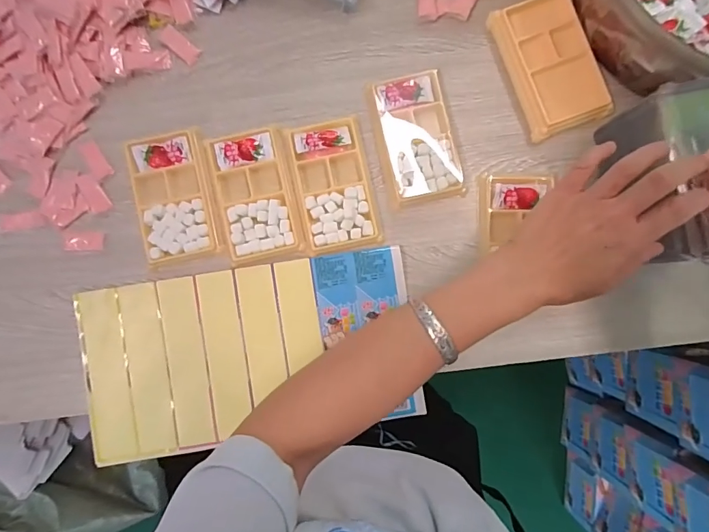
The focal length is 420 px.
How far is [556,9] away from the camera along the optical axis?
1.385 feet

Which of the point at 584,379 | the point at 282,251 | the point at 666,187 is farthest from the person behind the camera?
the point at 584,379

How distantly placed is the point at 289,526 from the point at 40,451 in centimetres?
74.1

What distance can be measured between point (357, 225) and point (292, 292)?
9.6 centimetres

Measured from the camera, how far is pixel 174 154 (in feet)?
1.413

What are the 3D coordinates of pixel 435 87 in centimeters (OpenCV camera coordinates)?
(8.4, -18.5, 43.2)

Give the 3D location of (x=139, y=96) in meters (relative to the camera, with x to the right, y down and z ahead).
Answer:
(-0.231, -0.182, 0.447)

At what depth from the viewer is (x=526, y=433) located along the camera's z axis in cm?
112.8

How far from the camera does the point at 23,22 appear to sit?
1.433 ft

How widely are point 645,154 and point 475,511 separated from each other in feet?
1.103

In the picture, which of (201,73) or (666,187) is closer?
(666,187)

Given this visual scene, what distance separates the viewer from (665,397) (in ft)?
2.311

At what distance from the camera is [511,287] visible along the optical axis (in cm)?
31.3

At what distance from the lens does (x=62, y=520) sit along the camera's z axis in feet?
2.915

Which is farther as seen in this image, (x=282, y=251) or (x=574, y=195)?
(x=282, y=251)

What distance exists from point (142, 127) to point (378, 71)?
0.258 meters

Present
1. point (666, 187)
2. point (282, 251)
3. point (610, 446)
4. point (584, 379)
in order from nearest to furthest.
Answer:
1. point (666, 187)
2. point (282, 251)
3. point (610, 446)
4. point (584, 379)

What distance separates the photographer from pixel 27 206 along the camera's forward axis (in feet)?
1.428

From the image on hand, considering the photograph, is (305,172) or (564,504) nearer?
(305,172)

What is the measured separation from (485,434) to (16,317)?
1.123 metres

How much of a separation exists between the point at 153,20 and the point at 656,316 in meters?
0.612

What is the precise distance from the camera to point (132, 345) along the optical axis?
43.1 centimetres

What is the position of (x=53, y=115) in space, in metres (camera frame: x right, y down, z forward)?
(-0.317, -0.159, 0.439)
